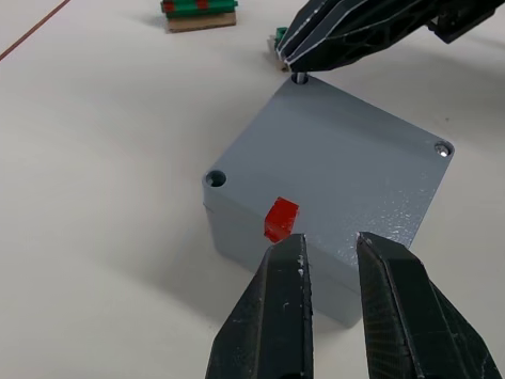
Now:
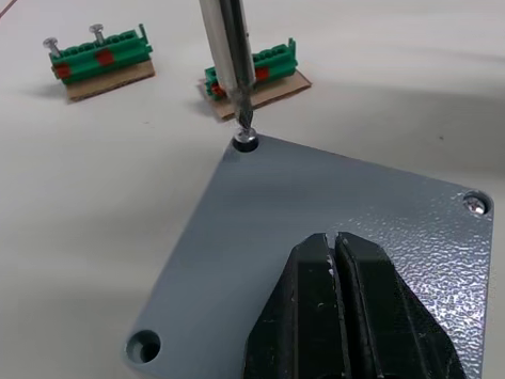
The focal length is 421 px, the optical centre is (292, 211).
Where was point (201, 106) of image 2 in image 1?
[267, 56]
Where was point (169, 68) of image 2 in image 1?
[247, 22]
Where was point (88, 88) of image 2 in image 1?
[184, 24]
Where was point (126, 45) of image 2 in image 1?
out of view
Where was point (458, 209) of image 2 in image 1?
[429, 151]
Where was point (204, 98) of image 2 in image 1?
[270, 51]
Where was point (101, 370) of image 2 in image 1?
[166, 216]
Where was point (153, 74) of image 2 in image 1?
[234, 23]
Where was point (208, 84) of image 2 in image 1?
[276, 40]
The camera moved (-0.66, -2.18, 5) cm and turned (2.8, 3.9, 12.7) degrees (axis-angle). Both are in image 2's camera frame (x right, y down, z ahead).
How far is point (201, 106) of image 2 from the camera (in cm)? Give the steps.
Match in image 1: (267, 56)
Lens distortion: small
With the camera's turn undone = (267, 56) rotated by (-2.8, -3.9, -12.7) degrees = (208, 90)
Parallax in y = 90 − 106 = -16 px
Pixels from centre = 90 − 211 = -121 px
Depth = (focal length × move down − pixels from centre × move ahead) / parallax = (421 × (-2.18) − (-121) × 5) / (-16) = (-917.78 − (-605)) / (-16) = -312.78 / (-16) = 19.5 cm
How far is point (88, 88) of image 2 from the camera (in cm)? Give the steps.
Match in image 1: (184, 24)
Lens distortion: small
With the camera's turn undone = (184, 24) rotated by (-2.8, -3.9, -12.7) degrees = (119, 75)
Parallax in x = 119 − 88 = 31 px
Pixels from centre = 119 − 292 = -173 px
Depth = (focal length × move right − pixels from centre × move ahead) / parallax = (421 × (-0.66) − (-173) × 5) / 31 = (-277.86 − (-865)) / 31 = 587.14 / 31 = 18.9 cm
